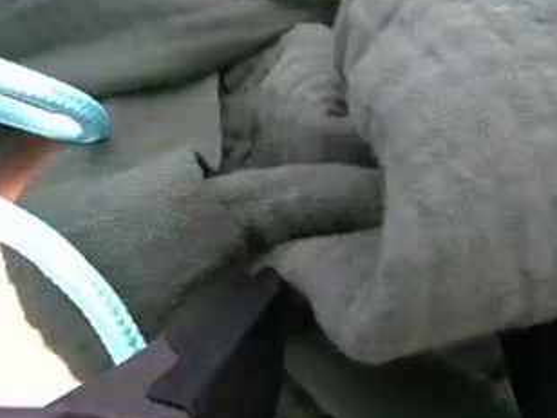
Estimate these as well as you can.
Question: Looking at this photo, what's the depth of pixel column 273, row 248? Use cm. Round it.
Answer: 11

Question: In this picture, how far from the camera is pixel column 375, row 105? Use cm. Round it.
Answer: 9

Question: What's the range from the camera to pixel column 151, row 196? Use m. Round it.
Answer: 0.12

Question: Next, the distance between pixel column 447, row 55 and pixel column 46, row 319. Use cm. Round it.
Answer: 9

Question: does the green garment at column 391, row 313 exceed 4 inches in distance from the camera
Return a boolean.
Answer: false

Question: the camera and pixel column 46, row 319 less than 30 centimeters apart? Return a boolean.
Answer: true

